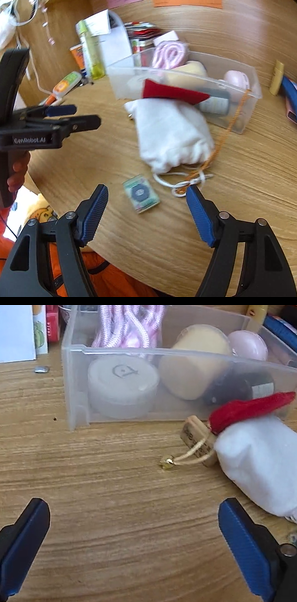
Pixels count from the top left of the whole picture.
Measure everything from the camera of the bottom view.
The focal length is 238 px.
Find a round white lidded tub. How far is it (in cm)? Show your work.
Pixel: (123, 380)
Endpoints: (88, 387), (157, 387)
Apparent size = 157 - 88 = 69 px
Physical size ≈ 5.4 cm
Distance = focal length × physical size / apparent size = 238 × 5.4 / 69 = 18.6 cm
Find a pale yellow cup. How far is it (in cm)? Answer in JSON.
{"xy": [194, 361], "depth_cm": 16.8}
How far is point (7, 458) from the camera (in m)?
0.17
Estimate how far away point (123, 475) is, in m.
0.17
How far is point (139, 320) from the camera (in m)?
0.24
